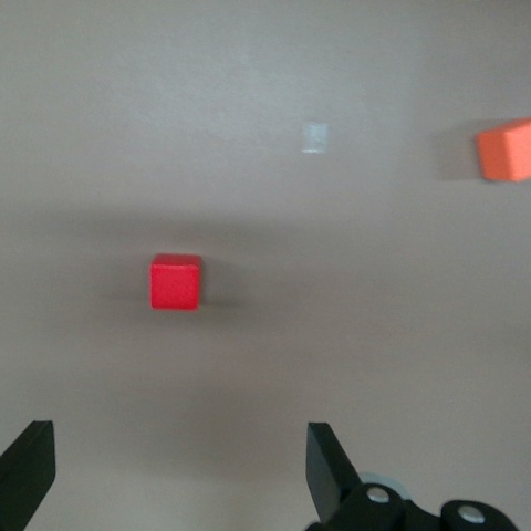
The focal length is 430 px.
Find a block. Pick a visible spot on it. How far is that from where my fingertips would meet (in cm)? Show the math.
Where the fingertips would meet: pixel (182, 432), depth ≈ 16.4 cm
Block: pixel (519, 149), depth ≈ 39.9 cm
Ahead = object depth - fingertip depth = 39.9 - 16.4 = 23.5 cm
Right of the fingertips ≈ 30.1 cm
Down from the fingertips ≈ -17.5 cm
Total distance = √(ahead² + right² + down²) = √(23.5² + 30.1² + (-17.5)²) = 42.0 cm
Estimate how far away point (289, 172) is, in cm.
45.4
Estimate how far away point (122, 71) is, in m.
0.430
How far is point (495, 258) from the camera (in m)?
0.476
